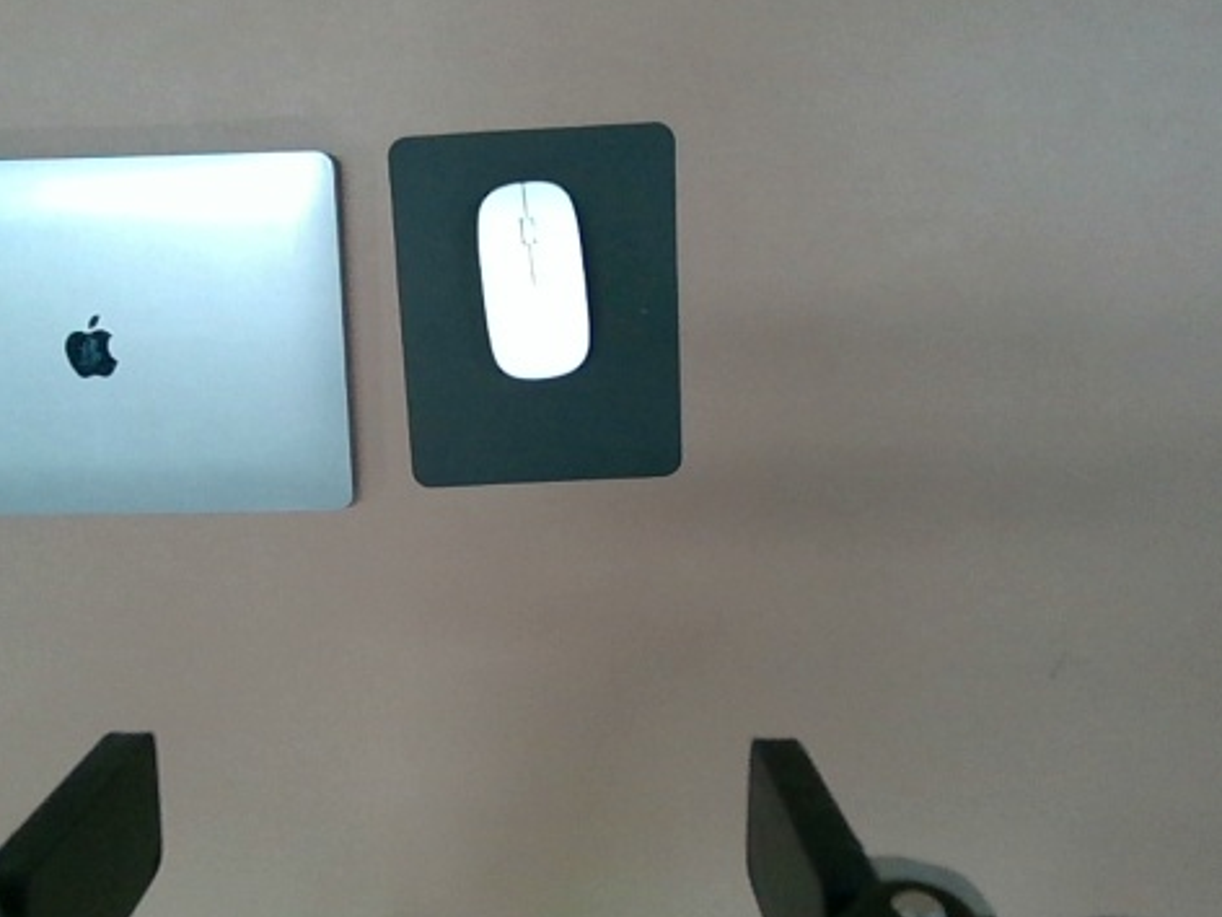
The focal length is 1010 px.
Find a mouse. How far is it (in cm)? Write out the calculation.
Location: (534, 275)
Edge pixels: (522, 181), (544, 380)
Size in the image = √((544 − 522)² + (380 − 181)²) = 200 px
Physical size ≈ 11.2 cm
Depth = focal length × physical size ÷ size in the image = 1010 × 11.2 ÷ 200 = 56.6 cm
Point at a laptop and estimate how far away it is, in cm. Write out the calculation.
Location: (73, 335)
Edge pixels: (77, 158), (86, 510)
Size in the image = √((86 − 77)² + (510 − 158)²) = 352 px
Physical size ≈ 21.0 cm
Depth = focal length × physical size ÷ size in the image = 1010 × 21.0 ÷ 352 = 60.3 cm
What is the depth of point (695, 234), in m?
0.585
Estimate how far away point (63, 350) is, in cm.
59.0
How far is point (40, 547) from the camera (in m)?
0.623
